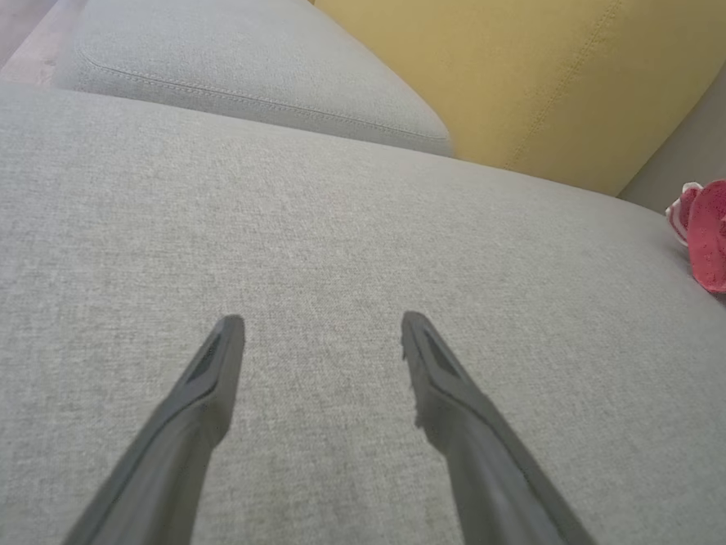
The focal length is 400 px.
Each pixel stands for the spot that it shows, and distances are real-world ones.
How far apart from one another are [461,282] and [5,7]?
79.20 inches

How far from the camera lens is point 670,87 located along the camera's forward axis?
0.619m

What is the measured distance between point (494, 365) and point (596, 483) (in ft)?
0.188

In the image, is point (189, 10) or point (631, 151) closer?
point (189, 10)

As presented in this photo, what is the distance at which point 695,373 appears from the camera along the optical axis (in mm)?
246

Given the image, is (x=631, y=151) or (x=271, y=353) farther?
(x=631, y=151)

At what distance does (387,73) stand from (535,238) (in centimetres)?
52.6

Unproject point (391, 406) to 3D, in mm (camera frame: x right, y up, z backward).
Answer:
(10, -49, -146)

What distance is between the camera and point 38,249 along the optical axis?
13.8cm

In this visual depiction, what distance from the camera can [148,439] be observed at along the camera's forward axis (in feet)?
0.211

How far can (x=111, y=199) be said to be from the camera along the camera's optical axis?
0.569ft

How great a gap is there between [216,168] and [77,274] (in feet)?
0.363

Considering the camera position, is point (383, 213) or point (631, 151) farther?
point (631, 151)

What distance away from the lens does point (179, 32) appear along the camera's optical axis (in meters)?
0.486

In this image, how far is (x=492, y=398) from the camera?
16.7cm

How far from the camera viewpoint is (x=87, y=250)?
0.146 metres

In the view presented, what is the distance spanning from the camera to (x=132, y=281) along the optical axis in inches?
5.61

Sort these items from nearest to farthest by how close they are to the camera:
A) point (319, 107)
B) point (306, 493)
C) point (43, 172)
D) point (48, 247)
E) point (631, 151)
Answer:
1. point (306, 493)
2. point (48, 247)
3. point (43, 172)
4. point (319, 107)
5. point (631, 151)

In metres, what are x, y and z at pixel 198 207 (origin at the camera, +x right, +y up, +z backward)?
(-0.081, 0.032, -0.190)

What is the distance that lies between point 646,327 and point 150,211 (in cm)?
29.4

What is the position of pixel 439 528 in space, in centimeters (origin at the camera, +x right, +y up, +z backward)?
(2.4, -7.9, -12.1)

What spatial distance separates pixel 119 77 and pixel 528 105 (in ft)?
1.781

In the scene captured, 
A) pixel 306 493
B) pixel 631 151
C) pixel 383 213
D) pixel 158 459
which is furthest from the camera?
pixel 631 151
